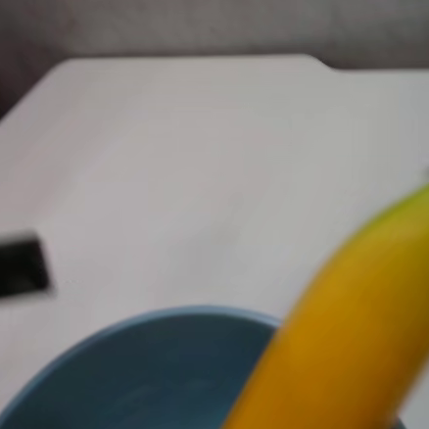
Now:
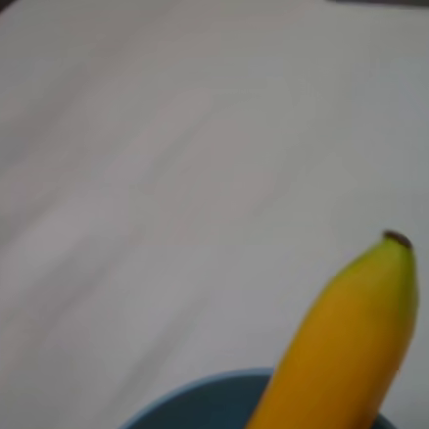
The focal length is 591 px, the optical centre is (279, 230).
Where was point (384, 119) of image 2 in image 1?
[404, 190]
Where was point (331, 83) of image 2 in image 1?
[345, 156]
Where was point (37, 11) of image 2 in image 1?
[46, 105]
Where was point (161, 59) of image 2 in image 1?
[172, 146]
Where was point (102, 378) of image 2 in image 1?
out of view
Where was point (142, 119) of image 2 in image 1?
[161, 211]
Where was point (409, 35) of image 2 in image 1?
[418, 96]
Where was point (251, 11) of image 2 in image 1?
[255, 86]
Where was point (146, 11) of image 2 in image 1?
[152, 96]
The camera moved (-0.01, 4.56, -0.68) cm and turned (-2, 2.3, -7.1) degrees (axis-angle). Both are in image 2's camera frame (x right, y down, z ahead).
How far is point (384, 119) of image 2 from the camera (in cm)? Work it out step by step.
Same point in image 1: (404, 190)
Lens distortion: small
Corrected for the turn = (404, 190) rotated by (2, -2.3, 7.1) degrees = (385, 184)
Shift in y = 184 − 119 = 65 px
Pixels from centre = 184 − 230 = -46 px
Depth = (focal length × move down − pixels from centre × move ahead) / shift = (591 × 4.56 − (-46) × (-0.68)) / 65 = (2694.96 − 31.28) / 65 = 2663.68 / 65 = 41.0 cm
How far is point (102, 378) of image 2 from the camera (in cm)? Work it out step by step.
Same point in image 1: out of view, so can't triangulate
Depth ≈ 33.9 cm
